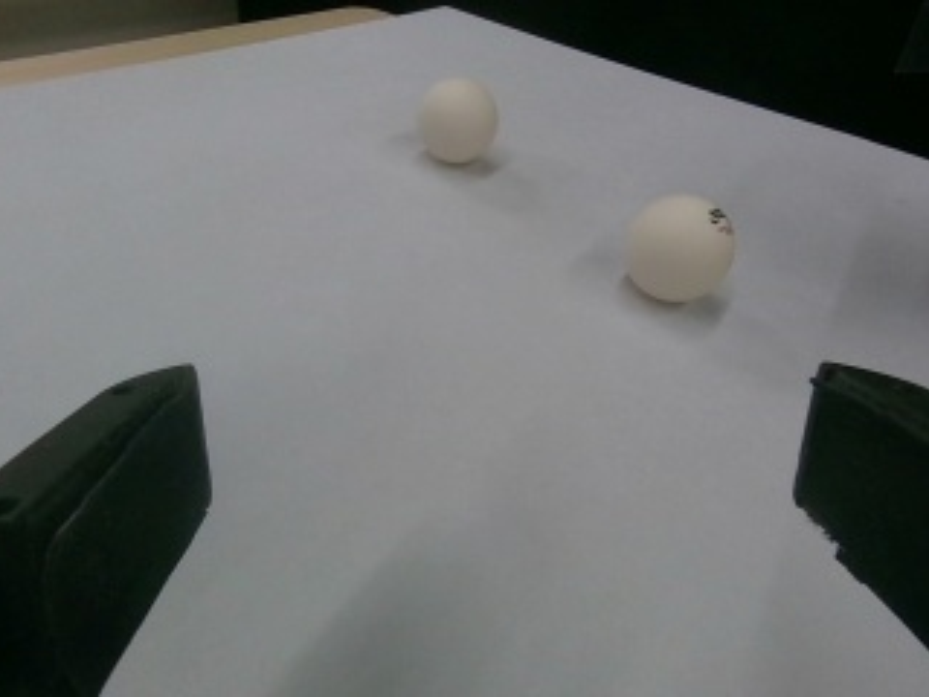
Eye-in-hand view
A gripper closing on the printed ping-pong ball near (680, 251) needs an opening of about 0.03 metres.
